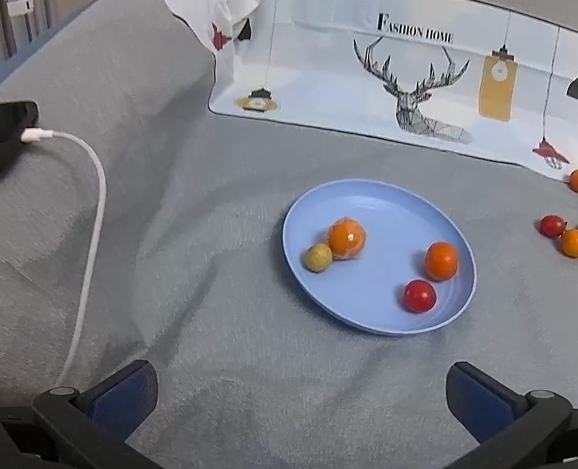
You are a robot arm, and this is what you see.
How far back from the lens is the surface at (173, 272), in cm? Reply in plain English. The camera sees the surface at (173, 272) at a depth of 39.0 cm.
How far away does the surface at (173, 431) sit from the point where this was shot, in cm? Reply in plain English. From the viewpoint of this photo, the surface at (173, 431) is 28.8 cm away.
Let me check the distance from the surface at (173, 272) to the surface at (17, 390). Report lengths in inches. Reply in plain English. The distance separating the surface at (173, 272) and the surface at (17, 390) is roughly 8.0 in.
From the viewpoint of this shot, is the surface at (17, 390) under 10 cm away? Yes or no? no
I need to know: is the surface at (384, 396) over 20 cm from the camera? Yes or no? yes
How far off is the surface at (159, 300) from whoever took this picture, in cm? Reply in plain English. The estimated depth of the surface at (159, 300) from the camera is 36.7 cm.
